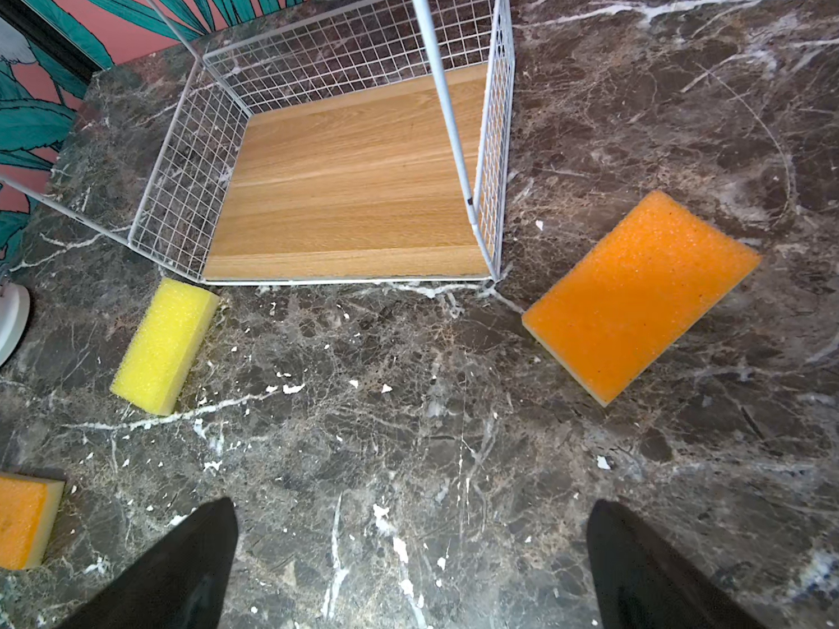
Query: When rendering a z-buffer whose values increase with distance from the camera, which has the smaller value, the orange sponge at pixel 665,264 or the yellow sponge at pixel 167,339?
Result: the orange sponge
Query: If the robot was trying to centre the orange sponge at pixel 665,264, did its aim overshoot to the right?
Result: no
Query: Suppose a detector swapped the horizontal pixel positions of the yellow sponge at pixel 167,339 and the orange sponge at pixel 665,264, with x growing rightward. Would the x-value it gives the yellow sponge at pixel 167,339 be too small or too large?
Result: too large
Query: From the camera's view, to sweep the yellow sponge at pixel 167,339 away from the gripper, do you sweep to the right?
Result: no
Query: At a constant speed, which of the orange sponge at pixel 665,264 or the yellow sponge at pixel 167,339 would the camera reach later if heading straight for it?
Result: the yellow sponge
